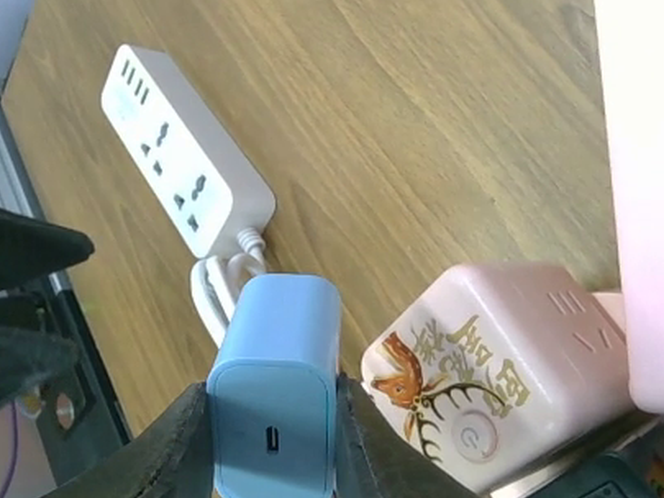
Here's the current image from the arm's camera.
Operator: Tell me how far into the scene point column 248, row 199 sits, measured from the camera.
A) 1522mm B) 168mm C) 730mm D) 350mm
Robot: D
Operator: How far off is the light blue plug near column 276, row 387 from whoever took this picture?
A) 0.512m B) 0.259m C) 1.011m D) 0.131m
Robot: D
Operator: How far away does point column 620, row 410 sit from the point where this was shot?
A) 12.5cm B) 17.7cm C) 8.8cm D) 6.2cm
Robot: B
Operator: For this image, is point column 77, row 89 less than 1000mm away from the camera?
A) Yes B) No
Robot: A
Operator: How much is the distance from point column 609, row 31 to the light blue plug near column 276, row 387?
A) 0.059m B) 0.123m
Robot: B
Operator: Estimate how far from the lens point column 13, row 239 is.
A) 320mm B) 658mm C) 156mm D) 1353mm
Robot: A
